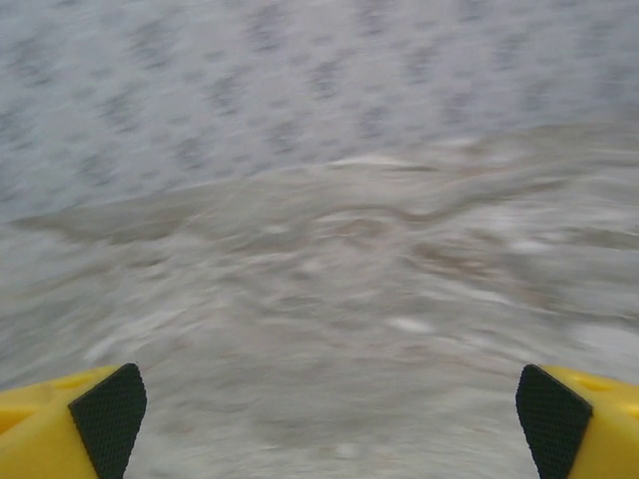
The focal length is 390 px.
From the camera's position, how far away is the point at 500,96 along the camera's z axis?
514 mm

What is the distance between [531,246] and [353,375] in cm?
22.5

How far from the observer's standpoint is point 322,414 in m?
0.294

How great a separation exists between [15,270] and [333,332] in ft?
1.160

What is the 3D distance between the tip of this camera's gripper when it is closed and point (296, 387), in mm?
232

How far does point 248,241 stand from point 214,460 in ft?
0.701

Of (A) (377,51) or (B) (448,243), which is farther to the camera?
(A) (377,51)

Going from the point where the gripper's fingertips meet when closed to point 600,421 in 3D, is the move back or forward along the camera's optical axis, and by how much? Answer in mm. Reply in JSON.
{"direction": "back", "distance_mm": 27}

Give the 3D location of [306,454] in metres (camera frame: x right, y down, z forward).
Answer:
(-0.013, 0.152, 0.275)

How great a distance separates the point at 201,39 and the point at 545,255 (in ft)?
1.339

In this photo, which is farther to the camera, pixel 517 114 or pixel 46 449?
pixel 517 114

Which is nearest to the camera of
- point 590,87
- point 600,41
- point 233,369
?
point 233,369

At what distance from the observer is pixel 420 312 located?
1.141 ft

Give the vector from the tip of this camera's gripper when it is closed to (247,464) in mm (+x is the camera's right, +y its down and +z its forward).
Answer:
(-56, 123, 180)

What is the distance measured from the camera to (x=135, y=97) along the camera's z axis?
0.421m

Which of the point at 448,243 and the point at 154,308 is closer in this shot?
the point at 154,308

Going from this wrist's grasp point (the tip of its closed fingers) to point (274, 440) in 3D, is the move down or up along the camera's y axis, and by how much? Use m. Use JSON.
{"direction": "down", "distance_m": 0.111}

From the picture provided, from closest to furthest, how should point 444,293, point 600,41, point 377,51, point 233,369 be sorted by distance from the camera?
1. point 233,369
2. point 444,293
3. point 377,51
4. point 600,41

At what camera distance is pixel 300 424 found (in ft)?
0.950

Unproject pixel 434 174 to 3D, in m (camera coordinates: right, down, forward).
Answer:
(0.136, -0.081, 0.481)

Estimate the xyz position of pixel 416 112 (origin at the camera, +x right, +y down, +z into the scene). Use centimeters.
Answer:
(12.0, -16.5, 50.5)

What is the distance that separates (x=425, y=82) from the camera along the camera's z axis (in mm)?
480

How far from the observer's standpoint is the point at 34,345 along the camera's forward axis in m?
0.351

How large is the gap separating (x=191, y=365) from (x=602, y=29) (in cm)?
60.4

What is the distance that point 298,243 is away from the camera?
416 millimetres

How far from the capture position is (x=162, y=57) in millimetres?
400

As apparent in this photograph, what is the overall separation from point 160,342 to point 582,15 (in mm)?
589
